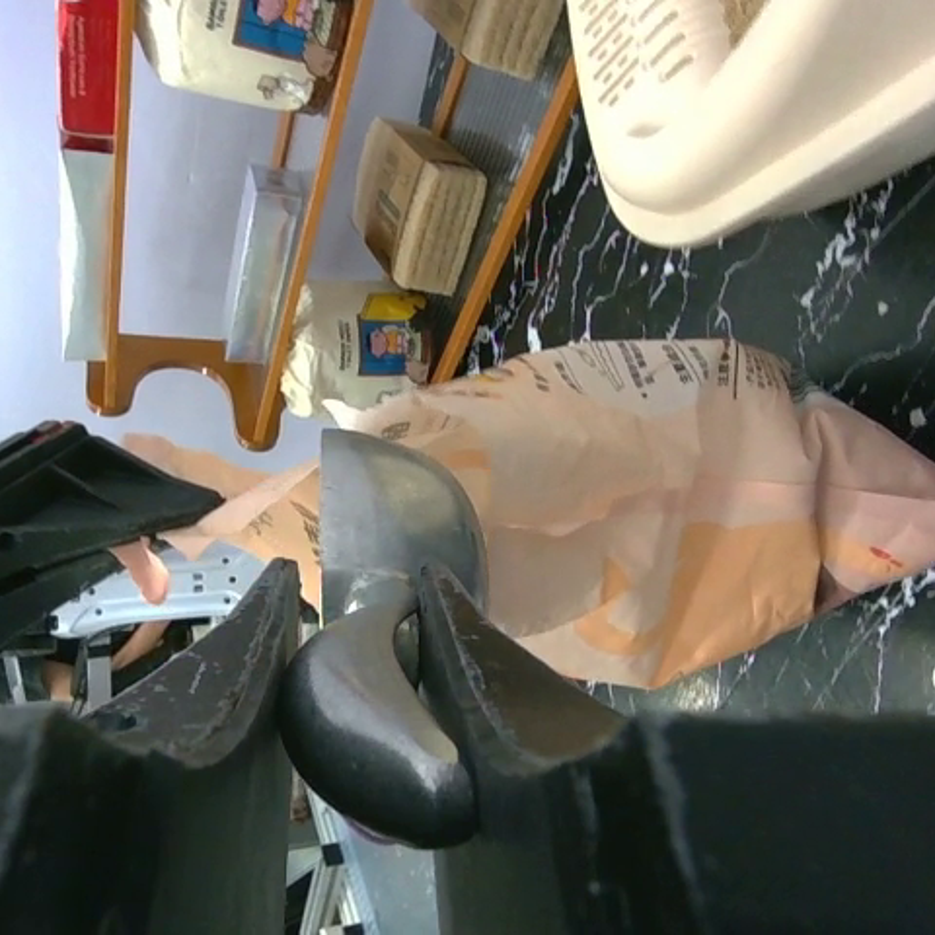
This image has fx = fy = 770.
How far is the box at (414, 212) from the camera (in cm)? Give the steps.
True size ≈ 12.8 cm
Opposite edges: (397, 282), (434, 134)
Size in the image = √((434 − 397)² + (282 − 134)²) = 153 px
Depth = focal length × true size ÷ size in the image = 770 × 12.8 ÷ 153 = 64.4 cm
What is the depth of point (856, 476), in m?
0.269
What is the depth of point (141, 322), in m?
0.849
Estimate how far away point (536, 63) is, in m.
0.518
